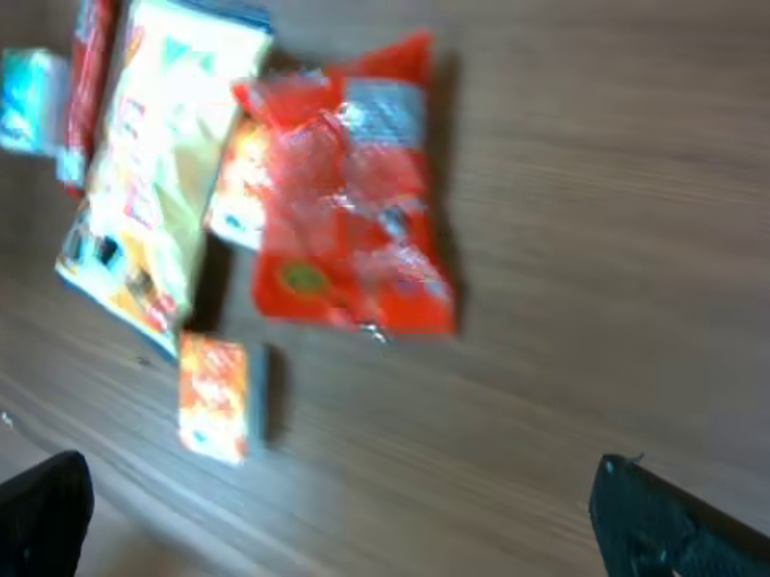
[request] How far away from the fingertips is the snack bag seen at (348, 274)?
[reply] About 7.3 inches
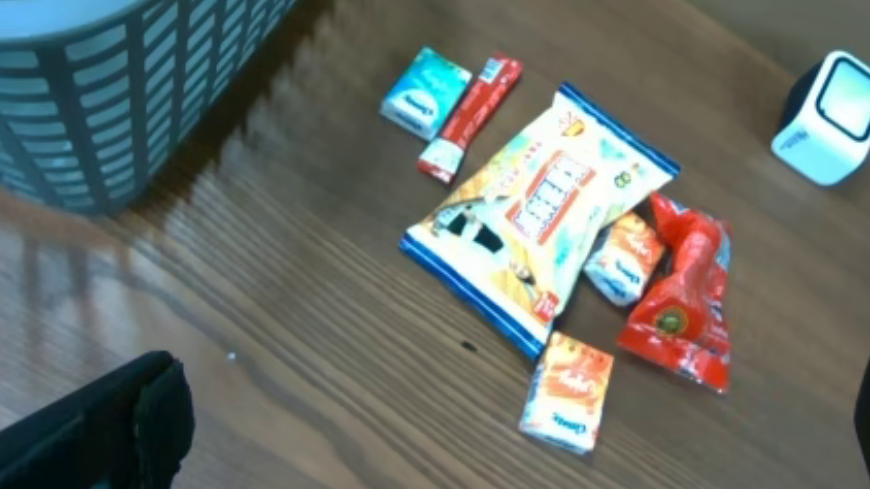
[request] How far away from the fingertips is the orange carton seen at (572, 378)?
[reply] About 16.9 inches
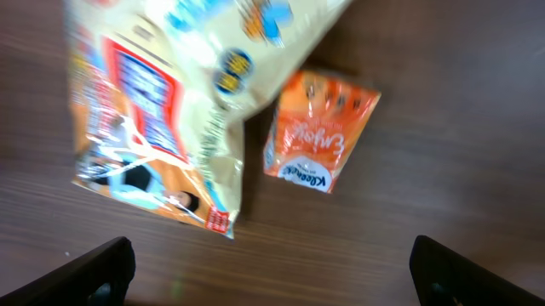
[request] How far away from the fingertips is the orange packet seen at (326, 107)?
[reply] About 3.5 inches
